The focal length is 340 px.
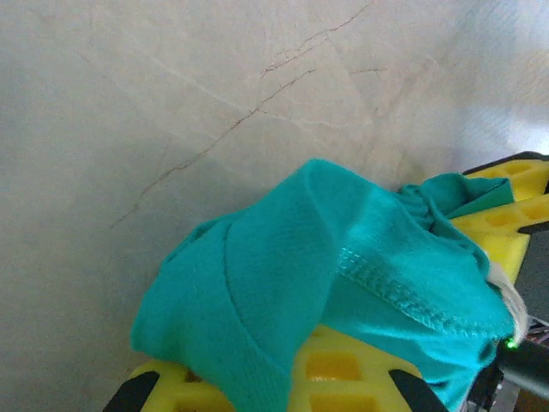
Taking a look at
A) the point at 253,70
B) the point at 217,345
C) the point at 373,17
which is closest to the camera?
the point at 217,345

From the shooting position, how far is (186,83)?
0.243 ft

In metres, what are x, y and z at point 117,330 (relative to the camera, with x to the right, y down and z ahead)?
(-0.033, 0.027, 0.073)

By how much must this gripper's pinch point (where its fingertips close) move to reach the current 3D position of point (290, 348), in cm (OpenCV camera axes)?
(0.3, -0.9, -3.0)

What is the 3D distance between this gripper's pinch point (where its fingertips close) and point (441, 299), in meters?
0.052

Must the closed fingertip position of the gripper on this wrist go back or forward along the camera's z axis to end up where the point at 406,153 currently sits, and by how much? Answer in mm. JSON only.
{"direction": "forward", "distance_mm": 63}

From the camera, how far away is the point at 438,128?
0.583 feet

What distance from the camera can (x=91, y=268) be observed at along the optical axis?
0.220ft

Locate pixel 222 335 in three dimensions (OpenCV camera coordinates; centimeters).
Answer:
(-0.8, 2.3, 6.1)

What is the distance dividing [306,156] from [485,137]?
203mm

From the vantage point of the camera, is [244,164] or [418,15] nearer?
[244,164]

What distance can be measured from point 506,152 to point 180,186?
0.321 meters

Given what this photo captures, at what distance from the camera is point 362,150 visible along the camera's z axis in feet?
0.424

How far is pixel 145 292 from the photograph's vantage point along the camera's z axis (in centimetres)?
7.6

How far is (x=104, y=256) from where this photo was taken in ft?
0.224

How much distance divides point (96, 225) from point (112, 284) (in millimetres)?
14

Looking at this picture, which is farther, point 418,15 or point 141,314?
point 418,15

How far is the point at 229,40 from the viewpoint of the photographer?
0.079 metres

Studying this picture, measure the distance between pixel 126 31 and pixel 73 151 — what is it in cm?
2.5

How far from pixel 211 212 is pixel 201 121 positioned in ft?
0.073

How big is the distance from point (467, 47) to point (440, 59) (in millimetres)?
38

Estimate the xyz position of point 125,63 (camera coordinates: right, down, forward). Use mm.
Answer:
(-28, -28, 64)

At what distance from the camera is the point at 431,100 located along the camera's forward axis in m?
0.165

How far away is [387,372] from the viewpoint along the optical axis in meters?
0.061

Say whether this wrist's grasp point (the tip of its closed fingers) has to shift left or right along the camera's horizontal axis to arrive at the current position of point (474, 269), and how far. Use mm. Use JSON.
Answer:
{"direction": "right", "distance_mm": 70}

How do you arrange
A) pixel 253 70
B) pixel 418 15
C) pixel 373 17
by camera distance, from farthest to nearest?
pixel 418 15 > pixel 373 17 > pixel 253 70

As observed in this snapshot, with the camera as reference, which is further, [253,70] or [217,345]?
[253,70]
